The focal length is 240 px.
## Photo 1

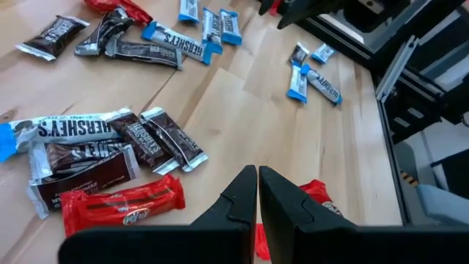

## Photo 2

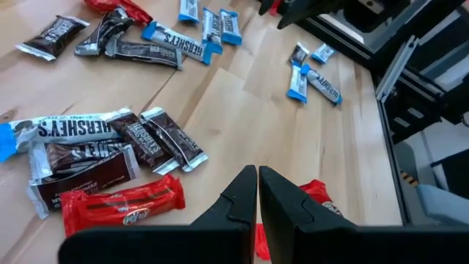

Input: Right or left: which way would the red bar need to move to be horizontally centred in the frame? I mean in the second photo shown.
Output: Right.
